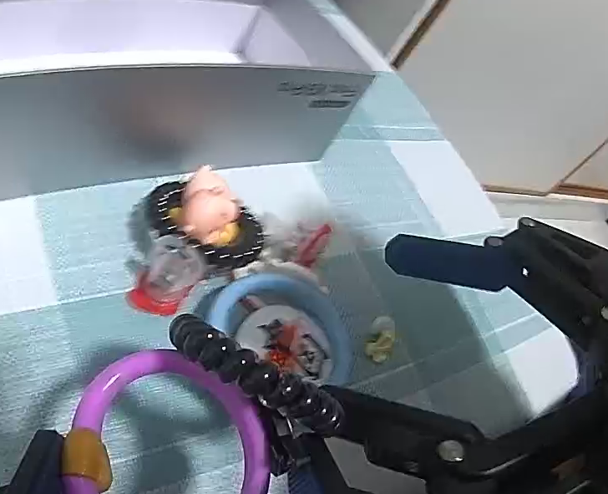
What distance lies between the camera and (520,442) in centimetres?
12.2

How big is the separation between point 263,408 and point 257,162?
0.16 metres

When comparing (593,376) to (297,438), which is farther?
(593,376)

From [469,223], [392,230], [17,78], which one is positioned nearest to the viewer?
[17,78]

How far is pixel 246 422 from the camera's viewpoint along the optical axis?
0.11 m

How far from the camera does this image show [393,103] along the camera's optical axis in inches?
14.14

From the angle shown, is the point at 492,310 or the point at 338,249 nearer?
the point at 338,249

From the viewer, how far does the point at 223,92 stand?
0.640ft

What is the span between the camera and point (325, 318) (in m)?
0.20

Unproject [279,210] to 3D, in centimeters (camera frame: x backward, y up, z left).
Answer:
(-24.2, 1.7, 1.1)

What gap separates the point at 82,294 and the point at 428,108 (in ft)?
1.99

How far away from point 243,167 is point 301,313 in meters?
0.08

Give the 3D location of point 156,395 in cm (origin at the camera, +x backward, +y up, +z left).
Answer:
(-16.3, -5.0, 4.9)

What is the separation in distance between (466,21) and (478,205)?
325 mm

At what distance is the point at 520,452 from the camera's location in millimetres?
119

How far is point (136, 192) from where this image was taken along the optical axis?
20.9 cm

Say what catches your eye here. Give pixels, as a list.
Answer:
- black spiral hair tie (245,369)
- purple bangle (245,419)

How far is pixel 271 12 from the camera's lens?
0.28 meters
